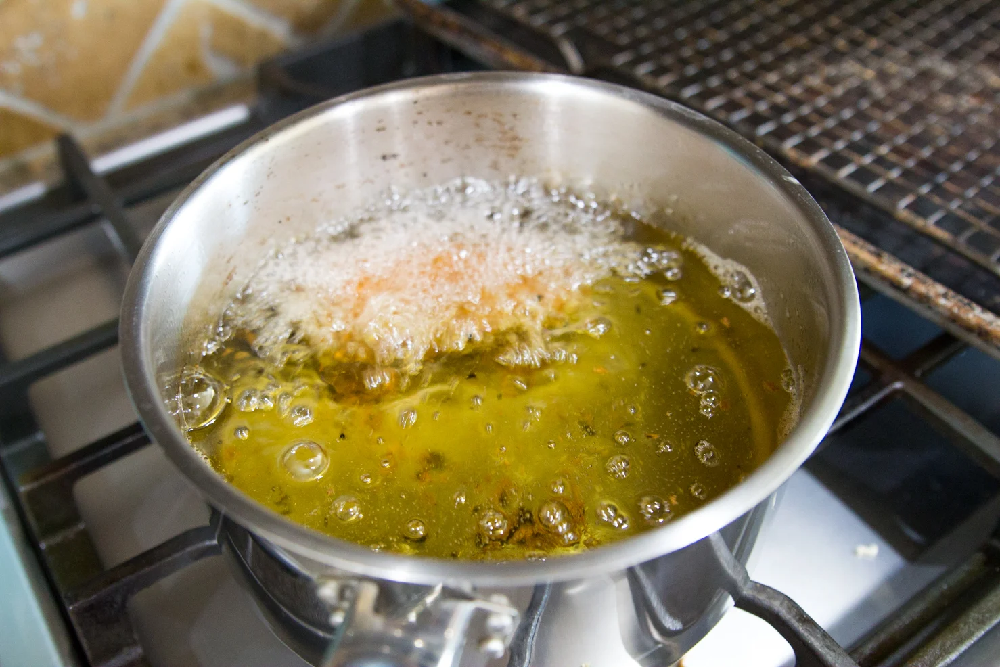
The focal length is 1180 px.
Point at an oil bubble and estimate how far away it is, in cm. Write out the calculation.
Location: (198, 399)
Opposite edges: (190, 430), (205, 372)
Size in the image = sqrt((205 - 190)^2 + (430 - 372)^2) = 60 px
Actual size: about 1.6 cm
Distance from the camera = focal length * actual size / size in the image = 1180 * 1.6 / 60 = 31.5 cm
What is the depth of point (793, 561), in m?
0.329
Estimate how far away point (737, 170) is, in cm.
31.7
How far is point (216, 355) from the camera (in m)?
0.327
